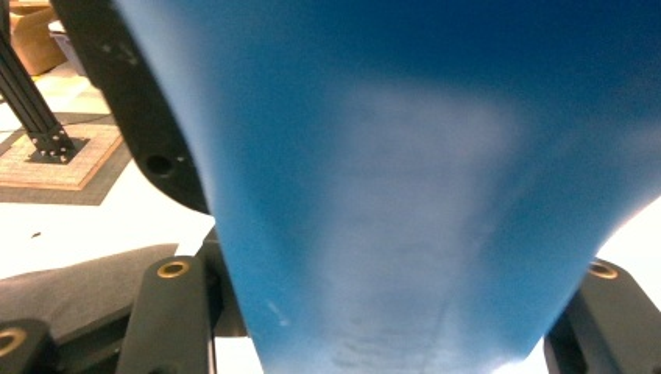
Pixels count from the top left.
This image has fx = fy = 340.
The picture puts the point at <142, 197> at a depth of 124.3 centimetres.
The depth of the point at <39, 251> is 106.6 centimetres.
The point at <97, 354> sits 6.5 centimetres from the camera.
Comparing how far the point at <590, 343> and the point at <36, 117> are from the camera, the nearer is the point at <590, 343>.
The point at <590, 343> and the point at <33, 165> are 176.8 centimetres apart.
The range from the camera to the point at <164, 273> is 7.4 centimetres.
The distance from the camera to the point at <33, 165> is 133.3 centimetres.
